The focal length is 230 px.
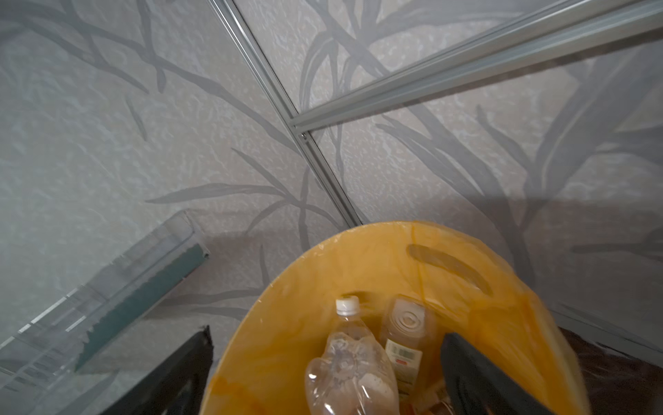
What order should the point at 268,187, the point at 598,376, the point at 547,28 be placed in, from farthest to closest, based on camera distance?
the point at 268,187 → the point at 598,376 → the point at 547,28

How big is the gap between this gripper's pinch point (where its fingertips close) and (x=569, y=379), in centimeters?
11.1

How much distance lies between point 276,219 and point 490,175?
0.443 meters

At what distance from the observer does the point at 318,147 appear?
22.92 inches

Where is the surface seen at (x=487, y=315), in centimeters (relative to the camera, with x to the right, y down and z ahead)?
(13.5, 8.1, 19.1)

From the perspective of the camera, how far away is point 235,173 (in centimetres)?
52.1

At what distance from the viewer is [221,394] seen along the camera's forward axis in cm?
21.6

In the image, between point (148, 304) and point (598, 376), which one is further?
point (148, 304)

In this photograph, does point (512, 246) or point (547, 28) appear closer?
point (547, 28)

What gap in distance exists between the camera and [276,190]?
576 mm

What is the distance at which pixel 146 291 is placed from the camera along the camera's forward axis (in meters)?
0.405

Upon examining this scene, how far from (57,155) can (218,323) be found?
417 mm

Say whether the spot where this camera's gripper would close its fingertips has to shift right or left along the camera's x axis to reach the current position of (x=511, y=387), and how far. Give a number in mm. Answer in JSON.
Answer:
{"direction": "right", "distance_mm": 53}

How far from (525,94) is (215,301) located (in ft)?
2.035

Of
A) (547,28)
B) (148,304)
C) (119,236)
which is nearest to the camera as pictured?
(547,28)

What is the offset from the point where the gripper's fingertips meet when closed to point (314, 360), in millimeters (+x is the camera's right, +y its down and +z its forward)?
(-9, 121, 189)

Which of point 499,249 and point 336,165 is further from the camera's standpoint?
point 336,165

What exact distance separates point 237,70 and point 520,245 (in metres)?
0.593

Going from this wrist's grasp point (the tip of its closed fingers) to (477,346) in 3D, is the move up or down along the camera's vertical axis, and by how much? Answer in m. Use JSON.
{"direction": "down", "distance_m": 0.071}

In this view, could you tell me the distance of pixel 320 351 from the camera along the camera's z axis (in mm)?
302

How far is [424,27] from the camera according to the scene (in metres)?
0.251

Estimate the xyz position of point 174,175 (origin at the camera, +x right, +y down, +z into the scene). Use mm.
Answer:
(-295, -62, 464)

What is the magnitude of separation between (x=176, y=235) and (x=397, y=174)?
0.446 metres

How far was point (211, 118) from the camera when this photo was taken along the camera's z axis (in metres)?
0.483

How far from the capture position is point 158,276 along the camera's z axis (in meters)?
0.420

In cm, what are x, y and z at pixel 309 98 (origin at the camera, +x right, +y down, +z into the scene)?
(-2.8, -21.1, 47.7)

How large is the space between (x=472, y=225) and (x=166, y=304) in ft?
1.989
